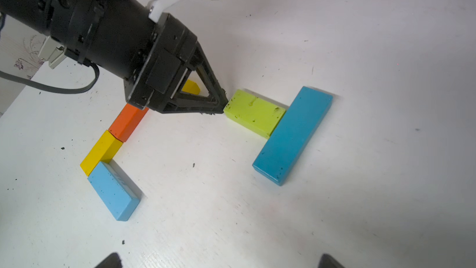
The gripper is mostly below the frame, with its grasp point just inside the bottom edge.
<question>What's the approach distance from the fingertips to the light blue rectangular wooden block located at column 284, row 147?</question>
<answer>3.9 in</answer>
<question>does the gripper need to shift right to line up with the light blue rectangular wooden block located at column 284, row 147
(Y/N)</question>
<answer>Y</answer>
